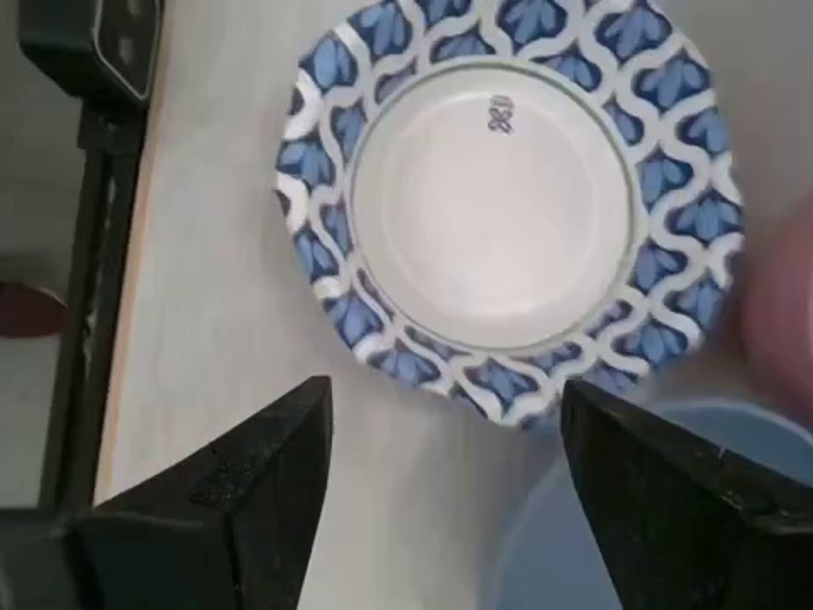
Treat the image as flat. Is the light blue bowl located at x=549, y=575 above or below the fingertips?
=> below
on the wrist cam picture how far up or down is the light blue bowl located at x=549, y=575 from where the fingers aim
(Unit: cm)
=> down by 11.3 centimeters
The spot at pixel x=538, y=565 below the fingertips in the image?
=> yes
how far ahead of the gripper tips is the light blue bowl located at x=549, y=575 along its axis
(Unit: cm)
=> around 6.4 centimeters
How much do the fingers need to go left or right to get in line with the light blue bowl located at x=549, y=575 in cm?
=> right by 4.8 centimeters
